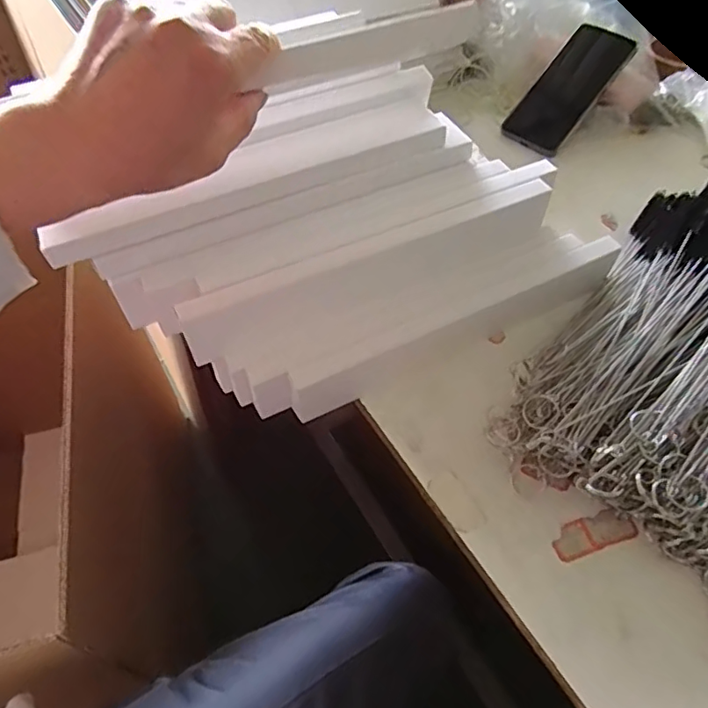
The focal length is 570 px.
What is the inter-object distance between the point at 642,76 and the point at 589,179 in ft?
0.514

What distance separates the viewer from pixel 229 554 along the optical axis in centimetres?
100.3

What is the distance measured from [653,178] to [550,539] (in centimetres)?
44.3

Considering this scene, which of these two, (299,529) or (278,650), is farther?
(299,529)

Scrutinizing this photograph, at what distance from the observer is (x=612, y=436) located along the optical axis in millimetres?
390

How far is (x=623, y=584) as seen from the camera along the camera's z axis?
376mm

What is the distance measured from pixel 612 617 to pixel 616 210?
40.3 centimetres

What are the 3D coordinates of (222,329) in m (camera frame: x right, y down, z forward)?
(-0.094, -0.017, 0.406)

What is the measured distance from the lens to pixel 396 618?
525mm

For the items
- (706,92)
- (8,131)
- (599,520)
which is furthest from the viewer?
(706,92)

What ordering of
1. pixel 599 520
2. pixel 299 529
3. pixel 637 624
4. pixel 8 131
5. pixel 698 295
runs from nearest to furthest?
pixel 8 131 → pixel 637 624 → pixel 599 520 → pixel 698 295 → pixel 299 529

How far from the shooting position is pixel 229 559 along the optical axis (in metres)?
1.000

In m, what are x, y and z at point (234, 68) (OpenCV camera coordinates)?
(-0.061, -0.146, 0.290)

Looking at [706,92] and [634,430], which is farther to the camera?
[706,92]

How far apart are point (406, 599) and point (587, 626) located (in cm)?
21.1

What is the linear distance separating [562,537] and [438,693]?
0.591 meters

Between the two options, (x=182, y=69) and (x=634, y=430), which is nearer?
(x=182, y=69)

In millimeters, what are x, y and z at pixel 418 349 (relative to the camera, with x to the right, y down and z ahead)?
(55, -4, 487)

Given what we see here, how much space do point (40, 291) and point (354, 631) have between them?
0.746 m

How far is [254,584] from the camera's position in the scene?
992 mm

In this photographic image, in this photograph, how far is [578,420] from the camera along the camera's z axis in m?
0.396

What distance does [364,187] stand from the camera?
0.456 m

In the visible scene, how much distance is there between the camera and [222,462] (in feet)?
3.306
